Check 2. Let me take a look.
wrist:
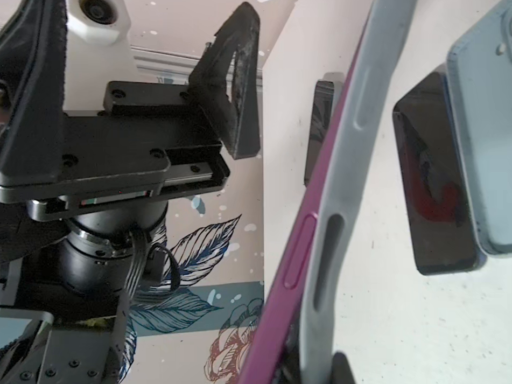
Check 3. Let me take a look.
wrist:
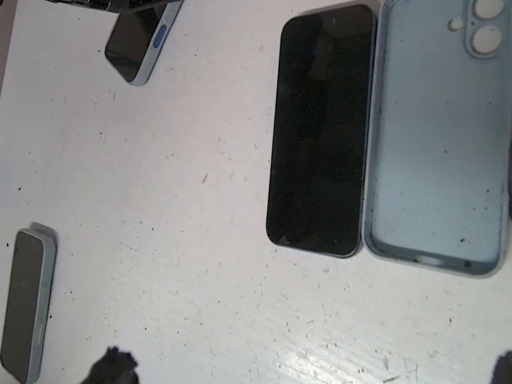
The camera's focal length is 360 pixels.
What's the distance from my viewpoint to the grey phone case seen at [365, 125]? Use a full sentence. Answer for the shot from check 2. Seen from the camera, the grey phone case seen at [365, 125] lies at a depth of 8.1 cm.
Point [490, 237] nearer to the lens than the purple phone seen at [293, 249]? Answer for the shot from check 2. no
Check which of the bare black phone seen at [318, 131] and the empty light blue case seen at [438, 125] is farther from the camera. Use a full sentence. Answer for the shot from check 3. As for the bare black phone seen at [318, 131] and the empty light blue case seen at [438, 125], the farther away is the bare black phone.
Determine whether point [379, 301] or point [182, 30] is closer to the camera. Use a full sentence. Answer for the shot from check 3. Looking at point [379, 301] and point [182, 30], the camera sits closer to point [379, 301].
